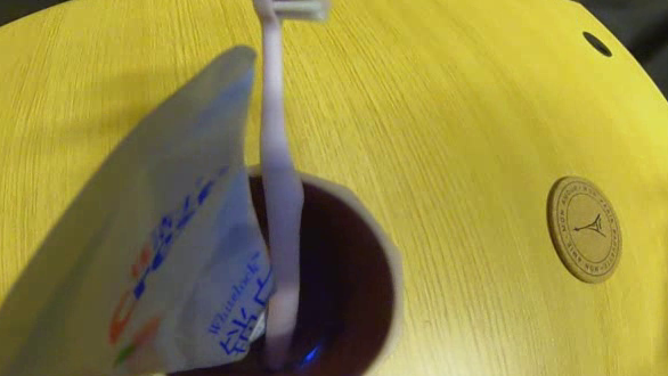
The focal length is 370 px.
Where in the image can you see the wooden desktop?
(471, 105)

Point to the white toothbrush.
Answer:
[280, 149]

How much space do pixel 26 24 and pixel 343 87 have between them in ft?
1.04

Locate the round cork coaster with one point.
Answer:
(584, 228)

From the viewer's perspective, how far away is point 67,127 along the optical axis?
0.20 meters

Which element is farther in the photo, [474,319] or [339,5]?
[339,5]

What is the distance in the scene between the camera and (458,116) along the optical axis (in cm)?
25.7

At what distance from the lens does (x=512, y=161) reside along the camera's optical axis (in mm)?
251

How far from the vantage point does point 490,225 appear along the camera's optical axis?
22.3 cm

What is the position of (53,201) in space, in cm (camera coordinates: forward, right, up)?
(17.2, -16.7, -0.4)

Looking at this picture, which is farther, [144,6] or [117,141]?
[144,6]

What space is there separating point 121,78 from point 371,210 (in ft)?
0.66

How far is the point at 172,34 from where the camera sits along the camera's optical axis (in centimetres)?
24.5

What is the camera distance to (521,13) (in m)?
0.37

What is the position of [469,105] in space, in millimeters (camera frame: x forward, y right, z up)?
(265, 106, 74)

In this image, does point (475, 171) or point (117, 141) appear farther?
point (475, 171)

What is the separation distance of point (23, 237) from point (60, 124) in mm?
92

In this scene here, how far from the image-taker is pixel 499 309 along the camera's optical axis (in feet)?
0.66

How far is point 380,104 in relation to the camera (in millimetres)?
245

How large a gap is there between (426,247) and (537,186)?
0.12 m
